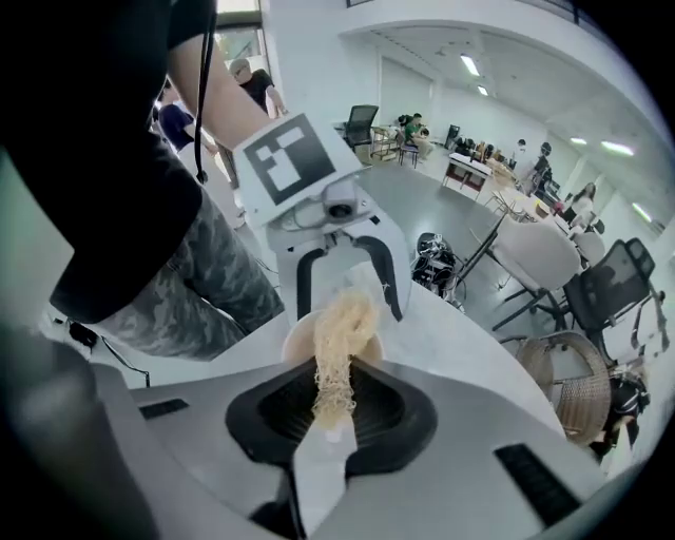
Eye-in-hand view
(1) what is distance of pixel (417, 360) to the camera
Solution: 0.185 metres
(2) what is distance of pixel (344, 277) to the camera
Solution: 0.265 metres
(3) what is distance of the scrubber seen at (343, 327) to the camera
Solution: 0.101 metres
